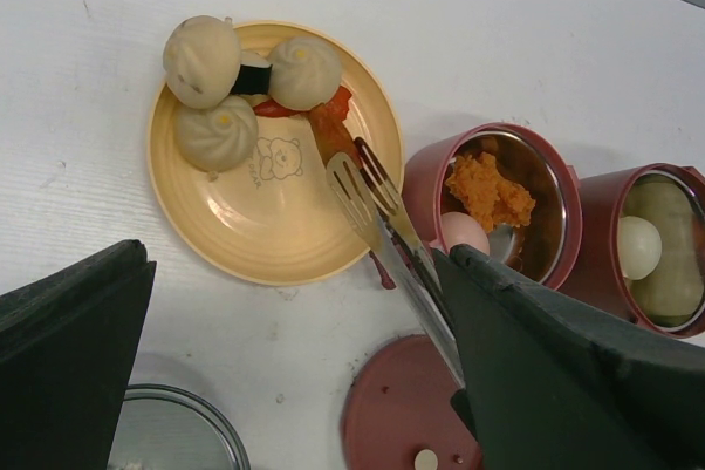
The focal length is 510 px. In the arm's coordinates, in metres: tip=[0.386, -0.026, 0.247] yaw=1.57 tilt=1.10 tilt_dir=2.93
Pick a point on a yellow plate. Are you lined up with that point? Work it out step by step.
Yellow plate: at (259, 218)
Spot straight below the gripper: (187, 271)
Gap right in the image ≈ 0.051 m
Gap up in the image ≈ 0.040 m
Image right, in the arm's axes = (cos(yaw), sin(yaw)) = (cos(1.57), sin(1.57)) = (0.001, 1.000)
Image up, in the arm's axes = (-sin(yaw), cos(yaw)) = (-1.000, 0.001)
Move = gap right × image right + gap up × image up = 0.051 × (0.001, 1.000) + 0.040 × (-1.000, 0.001) = (-0.040, 0.051) m
New position = tip + move = (0.386, -0.026) + (-0.040, 0.051) = (0.346, 0.025) m
Length of the move = √((-0.040)² + 0.051²) = 0.065 m
Lined up (within 0.02 m)? 0.065 ≥ 0.02, so no
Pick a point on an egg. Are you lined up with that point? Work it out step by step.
Egg: at (638, 238)
Spot straight below the gripper: (187, 271)
Gap right in the image ≈ 0.407 m
Gap up in the image ≈ 0.035 m
Image right, in the arm's axes = (cos(yaw), sin(yaw)) = (cos(1.57), sin(1.57)) = (0.001, 1.000)
Image up, in the arm's axes = (-sin(yaw), cos(yaw)) = (-1.000, 0.001)
Move = gap right × image right + gap up × image up = 0.407 × (0.001, 1.000) + 0.035 × (-1.000, 0.001) = (-0.035, 0.407) m
New position = tip + move = (0.386, -0.026) + (-0.035, 0.407) = (0.351, 0.381) m
Length of the move = √((-0.035)² + 0.407²) = 0.409 m
Lined up (within 0.02 m)? 0.409 ≥ 0.02, so no
